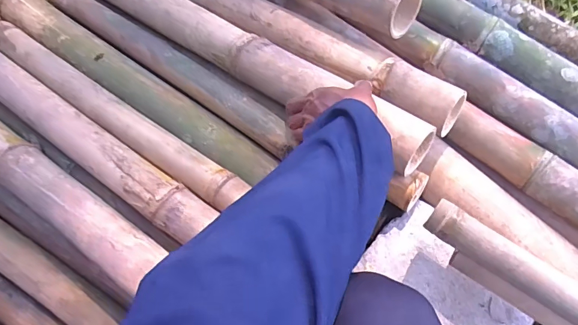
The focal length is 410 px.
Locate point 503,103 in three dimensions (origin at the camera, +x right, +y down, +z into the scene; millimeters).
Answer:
(299, -82, 546)

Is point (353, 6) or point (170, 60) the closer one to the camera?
point (353, 6)

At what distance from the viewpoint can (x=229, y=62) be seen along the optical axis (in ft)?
1.926

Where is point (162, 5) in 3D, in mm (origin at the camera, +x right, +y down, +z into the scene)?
(-188, -236, 633)

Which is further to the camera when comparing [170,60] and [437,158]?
[170,60]

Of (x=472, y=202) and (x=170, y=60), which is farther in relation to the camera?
(x=170, y=60)

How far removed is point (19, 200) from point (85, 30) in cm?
28.4

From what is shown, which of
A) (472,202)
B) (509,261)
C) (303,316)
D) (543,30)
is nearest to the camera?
(303,316)

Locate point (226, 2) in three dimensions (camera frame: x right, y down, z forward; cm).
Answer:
(-9.4, -24.7, 64.0)

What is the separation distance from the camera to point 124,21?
66.8cm

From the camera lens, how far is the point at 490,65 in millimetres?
556

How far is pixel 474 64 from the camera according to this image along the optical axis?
1.838 ft

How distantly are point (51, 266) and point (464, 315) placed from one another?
0.553 m

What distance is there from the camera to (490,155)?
0.542 meters

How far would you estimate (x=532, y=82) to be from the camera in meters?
0.553

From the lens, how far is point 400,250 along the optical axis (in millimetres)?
530

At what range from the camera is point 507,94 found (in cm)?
54.3

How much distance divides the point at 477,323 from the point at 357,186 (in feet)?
0.917

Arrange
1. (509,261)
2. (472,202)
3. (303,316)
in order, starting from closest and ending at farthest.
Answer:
(303,316) < (509,261) < (472,202)

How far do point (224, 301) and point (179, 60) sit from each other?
1.603ft

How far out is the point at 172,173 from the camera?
21.84 inches

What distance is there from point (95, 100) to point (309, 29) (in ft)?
1.035

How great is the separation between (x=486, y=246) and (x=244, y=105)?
356 mm
